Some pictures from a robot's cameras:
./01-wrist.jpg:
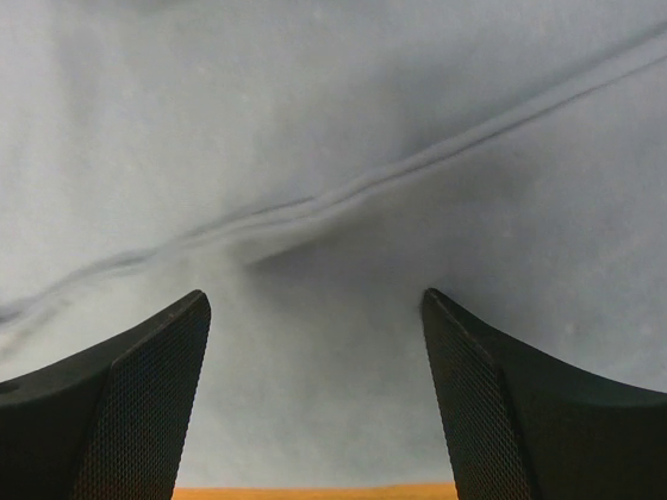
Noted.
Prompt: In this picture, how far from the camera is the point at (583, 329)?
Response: 5.5 inches

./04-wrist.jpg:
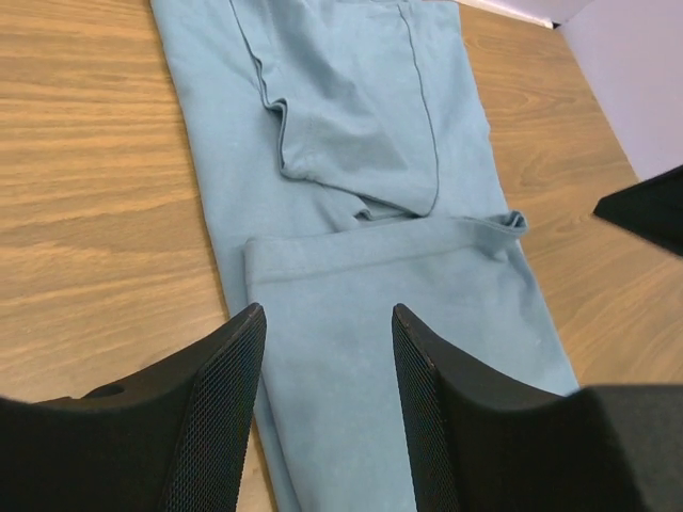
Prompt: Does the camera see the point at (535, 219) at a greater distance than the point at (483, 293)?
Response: Yes

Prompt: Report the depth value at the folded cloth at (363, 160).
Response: 12.0 inches

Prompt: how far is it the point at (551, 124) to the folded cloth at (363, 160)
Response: 13.3 inches

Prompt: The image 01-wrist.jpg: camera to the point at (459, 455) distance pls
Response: 4.4 inches

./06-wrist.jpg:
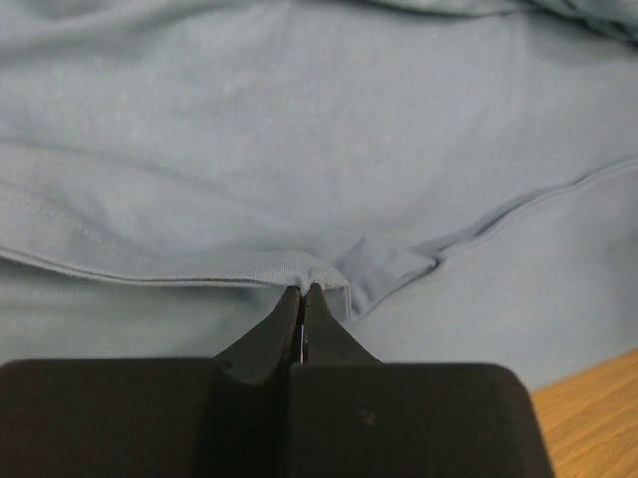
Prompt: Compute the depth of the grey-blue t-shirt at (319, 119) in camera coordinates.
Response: 7.9 inches

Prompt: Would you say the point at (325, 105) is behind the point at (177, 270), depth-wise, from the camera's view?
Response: Yes

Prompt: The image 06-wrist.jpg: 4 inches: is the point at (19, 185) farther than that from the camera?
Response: Yes

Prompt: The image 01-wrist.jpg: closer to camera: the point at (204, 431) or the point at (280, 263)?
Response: The point at (280, 263)

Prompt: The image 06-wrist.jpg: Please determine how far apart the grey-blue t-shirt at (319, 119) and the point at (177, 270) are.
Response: 4.0 inches

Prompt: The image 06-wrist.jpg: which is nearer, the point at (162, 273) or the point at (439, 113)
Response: The point at (162, 273)

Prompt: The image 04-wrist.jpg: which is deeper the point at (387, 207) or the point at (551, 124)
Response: The point at (551, 124)

